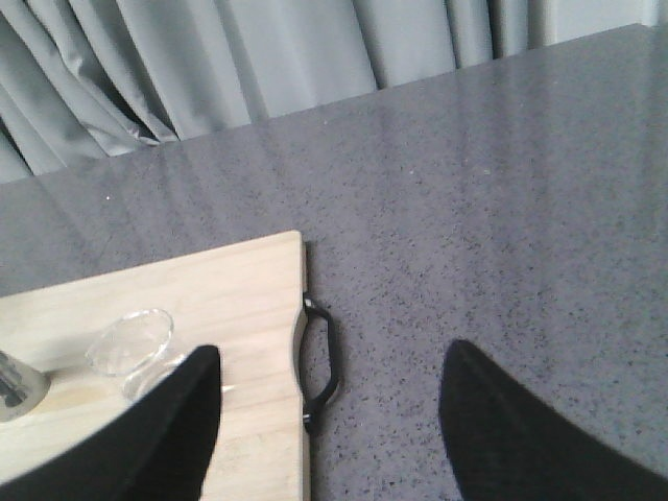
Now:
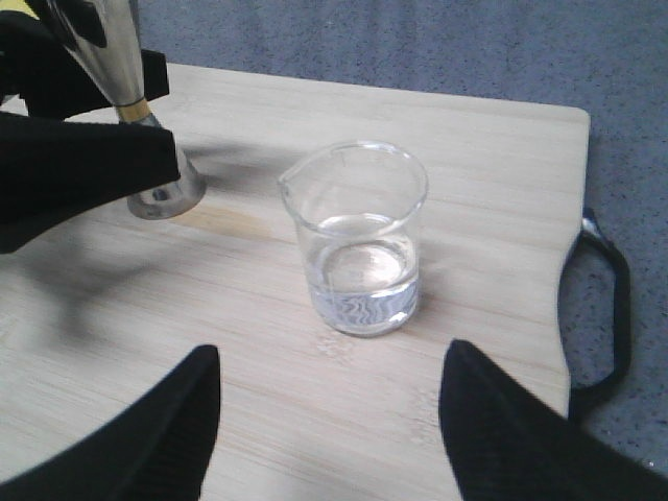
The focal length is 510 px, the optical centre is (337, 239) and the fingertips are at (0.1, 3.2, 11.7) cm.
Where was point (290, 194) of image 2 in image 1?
[94, 363]
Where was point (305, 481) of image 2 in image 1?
out of view
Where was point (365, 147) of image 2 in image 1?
[131, 317]
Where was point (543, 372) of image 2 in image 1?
[286, 400]
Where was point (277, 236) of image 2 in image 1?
[110, 392]
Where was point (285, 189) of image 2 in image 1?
[90, 361]
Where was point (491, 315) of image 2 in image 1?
[255, 381]
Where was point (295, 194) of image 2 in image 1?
[99, 361]
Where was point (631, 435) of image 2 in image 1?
[350, 413]
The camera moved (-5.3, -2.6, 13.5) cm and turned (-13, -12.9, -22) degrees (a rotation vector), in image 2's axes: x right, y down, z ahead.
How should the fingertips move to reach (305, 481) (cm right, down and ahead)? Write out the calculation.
In image 1: out of view, so can't triangulate
Depth ≈ 16.1 cm
Right of the camera = (x − centre x) × depth ÷ focal length = (305 − 337) × 16.1 ÷ 510 = -1.0 cm
Down from the camera = (y − centre y) × depth ÷ focal length = (481 − 239) × 16.1 ÷ 510 = 7.6 cm
From the fingertips = (right, down, depth) − fingertips = (-1.0, 7.6, 16.1) − (0.1, 3.2, 11.7) = (-1.1, 4.4, 4.4) cm
Is that point where the fingertips would close? no
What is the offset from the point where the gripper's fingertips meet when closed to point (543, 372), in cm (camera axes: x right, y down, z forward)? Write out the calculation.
In image 1: (286, 400)
Lens distortion: small
With the camera's turn undone = (286, 400) rotated by (13, 12.9, 22) degrees = (366, 273)
Parallax in x = 366 − 543 = -177 px
Pixels from centre = 366 − 337 = 29 px
Depth = (focal length × move right − pixels from centre × move ahead) ÷ parallax = (510 × (-5.3) − 29 × 13.5) ÷ (-177) = (-2703 − 391.5) ÷ (-177) = -3094.5 ÷ (-177) = 17.5 cm
Right of the camera = (x − centre x) × depth ÷ focal length = (543 − 337) × 17.5 ÷ 510 = 7.1 cm
Down from the camera = (y − centre y) × depth ÷ focal length = (372 − 239) × 17.5 ÷ 510 = 4.6 cm
From the fingertips = (right, down, depth) − fingertips = (7.1, 4.6, 17.5) − (0.1, 3.2, 11.7) = (7.0, 1.4, 5.8) cm
Is that point where the fingertips would close? no
